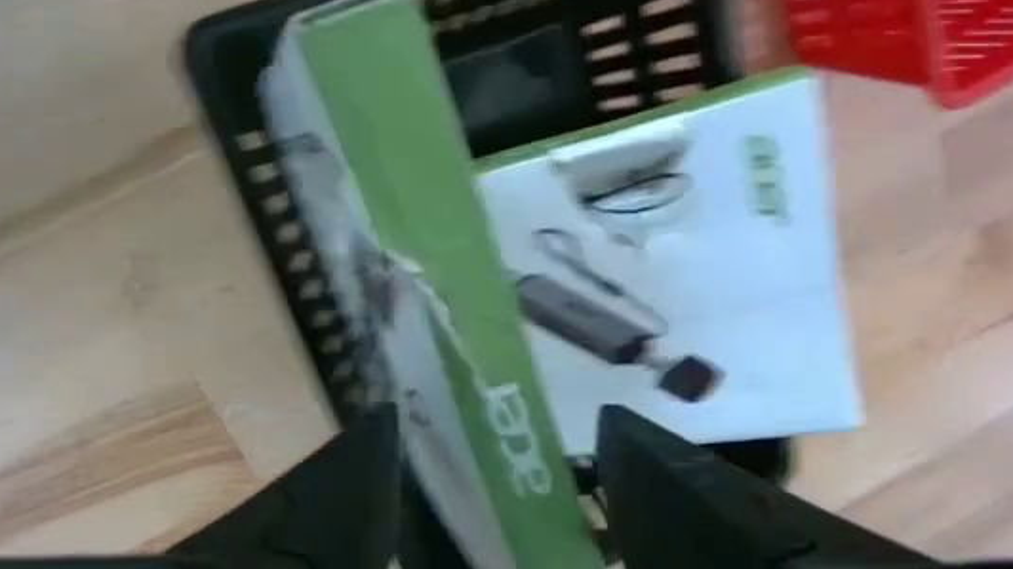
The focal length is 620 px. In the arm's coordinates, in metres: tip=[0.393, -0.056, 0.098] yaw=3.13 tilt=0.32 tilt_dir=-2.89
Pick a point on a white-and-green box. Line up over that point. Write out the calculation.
White-and-green box: pixel (459, 356)
Going straight down, the gripper lands at: (397, 318)
Gap right in the picture ≈ -0.010 m (measured in the arm's xy plane; from this camera angle, the point appears right of the landing spot)
Gap up in the picture ≈ 0.017 m (measured in the arm's xy plane; from this camera angle, the point appears below the landing spot)
Picture right, in the arm's axes = (cos(yaw), sin(yaw)) = (cos(3.13), sin(3.13)) = (-1.000, 0.012)
Picture up, in the arm's axes = (-sin(yaw), cos(yaw)) = (-0.012, -1.000)
Move = gap right × picture right + gap up × picture up = -0.010 × (-1.000, 0.012) + 0.017 × (-0.012, -1.000) = (0.010, -0.017) m
New position = tip + move = (0.393, -0.056) + (0.010, -0.017) = (0.403, -0.073) m
Length of the move = √(0.010² + (-0.017)²) = 0.01972 m
Already lined up (within 0.02 m)? 0.01972 < 0.02, so yes
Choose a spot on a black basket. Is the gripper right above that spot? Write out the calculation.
Black basket: pixel (242, 90)
Going straight down, the gripper lands at: (397, 318)
Gap right in the picture ≈ -0.040 m
Gap up in the picture ≈ 0.059 m
Picture right, in the arm's axes = (cos(yaw), sin(yaw)) = (cos(3.13), sin(3.13)) = (-1.000, 0.012)
Picture up, in the arm's axes = (-sin(yaw), cos(yaw)) = (-0.012, -1.000)
Move = gap right × picture right + gap up × picture up = -0.040 × (-1.000, 0.012) + 0.059 × (-0.012, -1.000) = (0.039, -0.059) m
New position = tip + move = (0.393, -0.056) + (0.039, -0.059) = (0.432, -0.115) m
Length of the move = √(0.039² + (-0.059)²) = 0.071 m
Lined up (within 0.02 m)? 0.071 ≥ 0.02, so no
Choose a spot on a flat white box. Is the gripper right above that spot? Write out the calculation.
Flat white box: pixel (690, 301)
Going straight down, the gripper lands at: (397, 318)
Gap right in the picture ≈ 0.053 m
Gap up in the picture ≈ 0.016 m
Picture right, in the arm's axes = (cos(yaw), sin(yaw)) = (cos(3.13), sin(3.13)) = (-1.000, 0.012)
Picture up, in the arm's axes = (-sin(yaw), cos(yaw)) = (-0.012, -1.000)
Move = gap right × picture right + gap up × picture up = 0.053 × (-1.000, 0.012) + 0.016 × (-0.012, -1.000) = (-0.053, -0.015) m
New position = tip + move = (0.393, -0.056) + (-0.053, -0.015) = (0.340, -0.071) m
Length of the move = √((-0.053)² + (-0.015)²) = 0.055 m
Lined up (within 0.02 m)? 0.055 ≥ 0.02, so no
